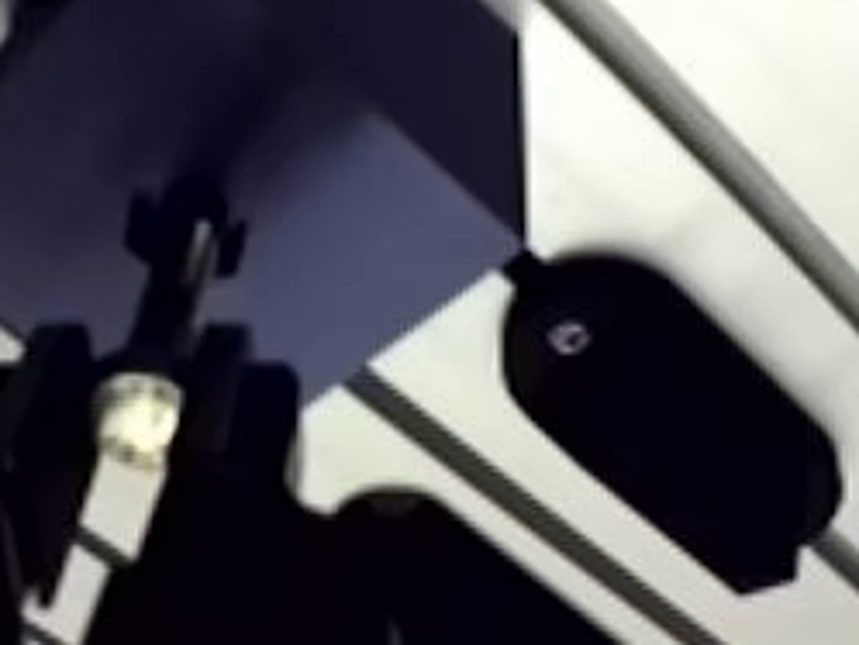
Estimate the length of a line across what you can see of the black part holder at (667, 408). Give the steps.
Real size ≈ 4.4 cm
Edge pixels: (597, 480), (732, 336)
Size in pixels = √((732 - 597)² + (480 - 336)²) = 197 px
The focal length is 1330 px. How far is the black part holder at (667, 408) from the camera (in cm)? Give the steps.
Distance = focal length · real size / size in pixels = 1330 · 4.4 / 197 = 29.7 cm
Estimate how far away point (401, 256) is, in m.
0.202
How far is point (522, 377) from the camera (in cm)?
29.2
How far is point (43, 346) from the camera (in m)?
0.165
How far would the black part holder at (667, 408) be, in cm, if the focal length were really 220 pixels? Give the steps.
Distance = focal length · real size / size in pixels = 220 · 4.4 / 197 = 4.9 cm
